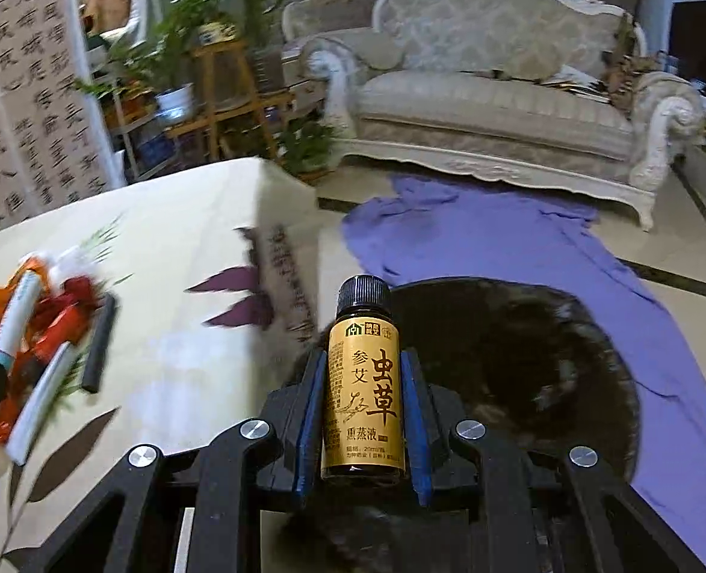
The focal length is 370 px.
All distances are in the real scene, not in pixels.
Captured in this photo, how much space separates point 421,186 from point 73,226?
146.6 centimetres

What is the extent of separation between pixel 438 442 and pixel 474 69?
2.134 metres

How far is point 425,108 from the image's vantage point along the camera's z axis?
1.426m

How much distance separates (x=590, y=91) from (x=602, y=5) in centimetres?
74.1

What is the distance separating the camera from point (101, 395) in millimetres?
186

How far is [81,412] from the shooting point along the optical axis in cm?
17.6

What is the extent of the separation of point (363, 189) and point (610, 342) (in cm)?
151.5

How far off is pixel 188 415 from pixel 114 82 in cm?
150.7

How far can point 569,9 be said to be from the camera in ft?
4.395

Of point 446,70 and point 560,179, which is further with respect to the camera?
point 446,70

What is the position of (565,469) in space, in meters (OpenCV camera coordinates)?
(0.044, 0.040, 0.063)

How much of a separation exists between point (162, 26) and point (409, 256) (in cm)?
131.0

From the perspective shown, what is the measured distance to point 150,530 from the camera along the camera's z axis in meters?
0.051

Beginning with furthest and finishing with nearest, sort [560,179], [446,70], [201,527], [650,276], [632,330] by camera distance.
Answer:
[446,70] → [560,179] → [650,276] → [632,330] → [201,527]

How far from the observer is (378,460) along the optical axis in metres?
0.090

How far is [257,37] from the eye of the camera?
1.213m

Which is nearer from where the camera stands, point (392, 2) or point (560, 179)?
point (560, 179)

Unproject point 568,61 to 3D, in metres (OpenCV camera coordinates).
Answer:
(1.140, -1.185, 1.459)

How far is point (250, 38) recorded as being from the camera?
1198mm

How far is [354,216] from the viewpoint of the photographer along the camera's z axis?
4.894ft

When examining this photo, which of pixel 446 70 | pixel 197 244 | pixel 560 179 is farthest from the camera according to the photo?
pixel 446 70

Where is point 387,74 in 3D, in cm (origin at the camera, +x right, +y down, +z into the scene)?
(16.1, -100.7, 156.3)

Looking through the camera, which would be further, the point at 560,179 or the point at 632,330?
the point at 560,179
